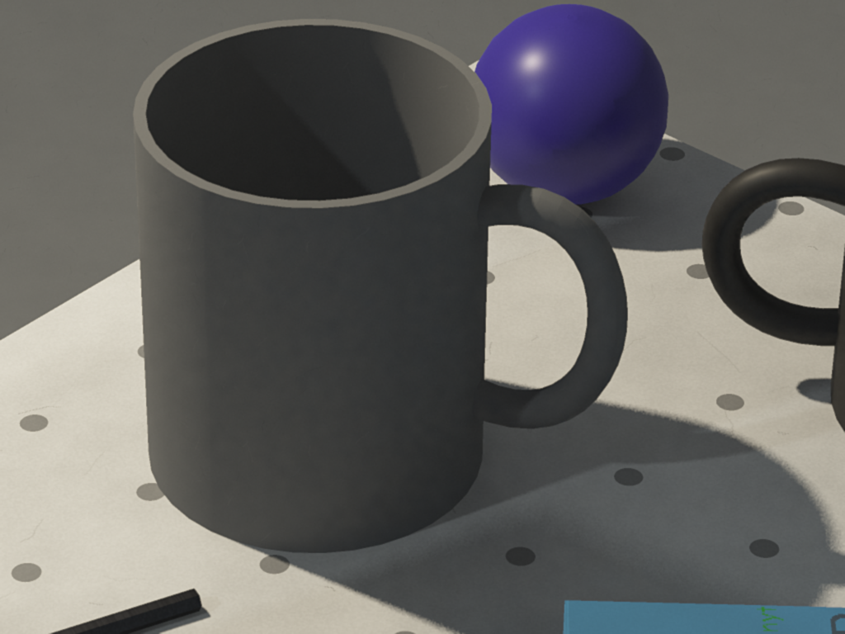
What's the depth to the mug at (333, 302)? Report lengths in m. 0.787m
What is the distance between the mug at (333, 302) and the ball at (573, 101), measured point to point? Report lengths in m. 0.158m
Can you tell how much farther the camera is from the ball at (573, 101) than from the spot at (534, 200)? Report lengths in m. 0.122m
Could you estimate how far the spot at (589, 596) is from the camera? Report lengths in m. 0.818m
What's the range from the camera to the spot at (417, 258)? Report lengths in m. 0.789m
